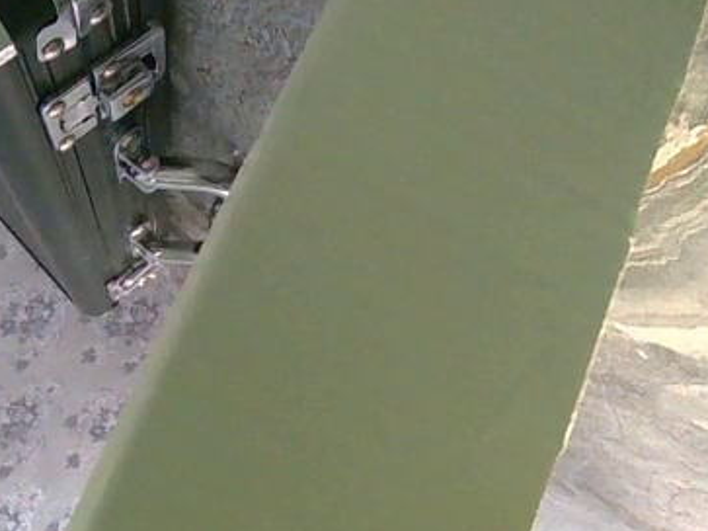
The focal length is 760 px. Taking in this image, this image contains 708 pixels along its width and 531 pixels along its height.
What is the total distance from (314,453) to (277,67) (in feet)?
0.472

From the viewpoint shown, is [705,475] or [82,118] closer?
[705,475]

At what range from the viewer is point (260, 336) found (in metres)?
0.075

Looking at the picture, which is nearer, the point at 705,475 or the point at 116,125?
the point at 705,475

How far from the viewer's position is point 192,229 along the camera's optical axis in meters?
0.376

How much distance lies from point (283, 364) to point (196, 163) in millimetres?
195

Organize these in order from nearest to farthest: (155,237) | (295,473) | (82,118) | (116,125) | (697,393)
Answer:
(295,473), (697,393), (82,118), (116,125), (155,237)

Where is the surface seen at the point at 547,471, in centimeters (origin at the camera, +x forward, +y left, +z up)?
(7.9, -1.9, -2.1)

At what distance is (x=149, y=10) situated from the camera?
19.9 centimetres

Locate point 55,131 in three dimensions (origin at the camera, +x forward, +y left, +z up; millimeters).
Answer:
(204, 82, 37)

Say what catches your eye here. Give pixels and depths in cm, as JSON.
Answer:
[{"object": "box", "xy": [416, 307], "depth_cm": 7.9}]

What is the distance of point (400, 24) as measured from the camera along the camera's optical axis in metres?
0.085

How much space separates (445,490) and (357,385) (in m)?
0.013

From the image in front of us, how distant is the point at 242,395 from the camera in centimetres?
7.3

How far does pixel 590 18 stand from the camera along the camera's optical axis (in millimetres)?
91

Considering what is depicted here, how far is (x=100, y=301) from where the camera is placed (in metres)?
0.394

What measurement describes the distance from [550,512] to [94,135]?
19.8cm

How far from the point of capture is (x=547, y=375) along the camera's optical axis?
8.1 cm
